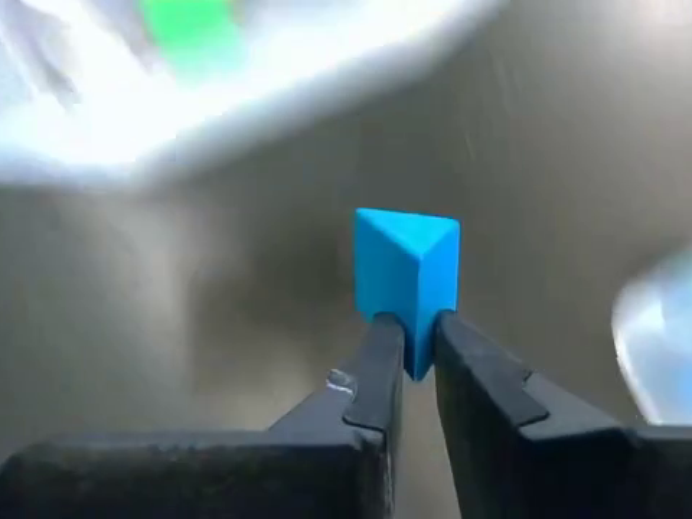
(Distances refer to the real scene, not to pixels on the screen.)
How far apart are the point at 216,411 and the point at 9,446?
85 mm

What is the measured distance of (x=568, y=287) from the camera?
0.243 m

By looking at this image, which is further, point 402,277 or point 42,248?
point 42,248

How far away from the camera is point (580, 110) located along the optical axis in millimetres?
240

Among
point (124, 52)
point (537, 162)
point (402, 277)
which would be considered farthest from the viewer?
point (537, 162)

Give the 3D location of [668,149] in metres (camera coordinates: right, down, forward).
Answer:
(0.182, -0.062, 0.248)

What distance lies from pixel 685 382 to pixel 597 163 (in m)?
0.135

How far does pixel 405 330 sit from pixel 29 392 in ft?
0.614

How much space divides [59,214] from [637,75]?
297mm

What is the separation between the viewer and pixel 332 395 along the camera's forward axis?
0.220 feet

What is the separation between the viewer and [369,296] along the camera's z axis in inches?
4.65

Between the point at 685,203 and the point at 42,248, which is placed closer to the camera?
the point at 42,248

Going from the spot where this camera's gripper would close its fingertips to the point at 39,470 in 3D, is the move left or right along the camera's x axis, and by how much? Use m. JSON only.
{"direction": "left", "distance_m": 0.041}

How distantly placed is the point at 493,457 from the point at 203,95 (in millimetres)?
198

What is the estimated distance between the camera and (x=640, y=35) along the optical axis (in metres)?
0.243

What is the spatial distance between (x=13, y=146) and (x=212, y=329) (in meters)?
0.110

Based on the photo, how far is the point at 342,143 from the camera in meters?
0.225

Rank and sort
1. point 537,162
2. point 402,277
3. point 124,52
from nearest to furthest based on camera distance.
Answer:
point 402,277 → point 124,52 → point 537,162

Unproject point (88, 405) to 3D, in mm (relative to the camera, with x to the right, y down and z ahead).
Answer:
(-113, 64, 213)

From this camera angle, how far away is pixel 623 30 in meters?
0.241

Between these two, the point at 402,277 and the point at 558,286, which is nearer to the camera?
the point at 402,277

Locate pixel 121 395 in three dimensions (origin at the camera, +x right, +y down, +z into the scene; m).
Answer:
(-0.099, 0.061, 0.215)

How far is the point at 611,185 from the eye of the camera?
244 millimetres

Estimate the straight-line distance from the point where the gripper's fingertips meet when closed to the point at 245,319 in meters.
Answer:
0.131

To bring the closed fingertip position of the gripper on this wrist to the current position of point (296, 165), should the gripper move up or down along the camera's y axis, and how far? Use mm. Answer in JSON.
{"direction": "up", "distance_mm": 62}

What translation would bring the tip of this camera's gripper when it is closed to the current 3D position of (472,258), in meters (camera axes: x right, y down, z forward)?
(0.046, -0.018, 0.126)

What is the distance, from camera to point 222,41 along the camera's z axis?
0.693ft
